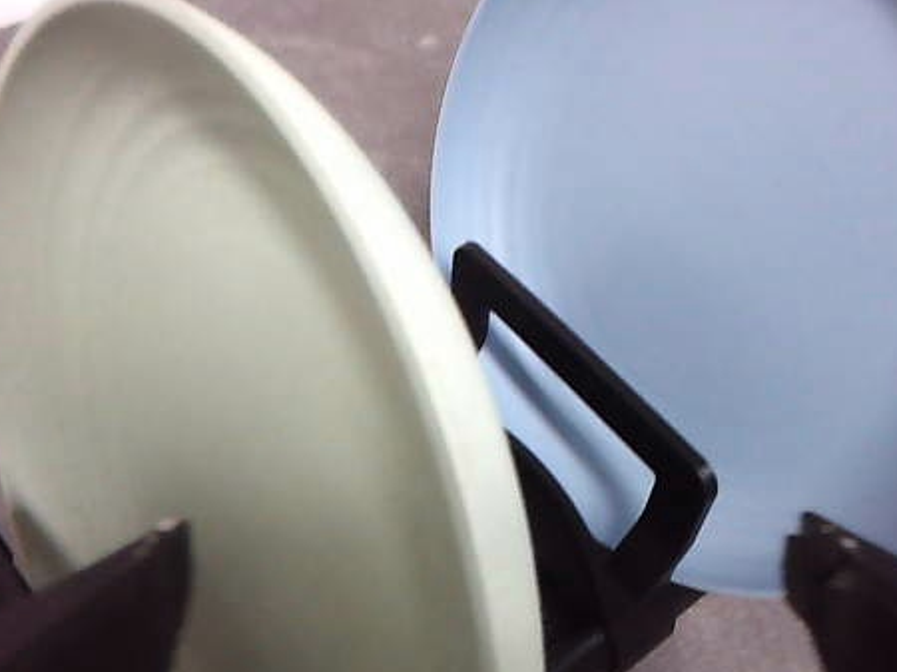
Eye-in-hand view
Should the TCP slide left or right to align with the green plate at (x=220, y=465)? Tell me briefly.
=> left
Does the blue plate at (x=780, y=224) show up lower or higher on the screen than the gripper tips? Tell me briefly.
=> In the shot, the blue plate at (x=780, y=224) appears higher than the gripper tips.
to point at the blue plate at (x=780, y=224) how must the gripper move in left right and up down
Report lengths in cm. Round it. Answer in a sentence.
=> 8 cm right and 2 cm up should do it.
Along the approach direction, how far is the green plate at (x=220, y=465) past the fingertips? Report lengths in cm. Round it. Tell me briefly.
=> Roughly 6 cm.
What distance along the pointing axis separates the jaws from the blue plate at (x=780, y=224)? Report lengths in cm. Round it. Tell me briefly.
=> Approx. 12 cm.
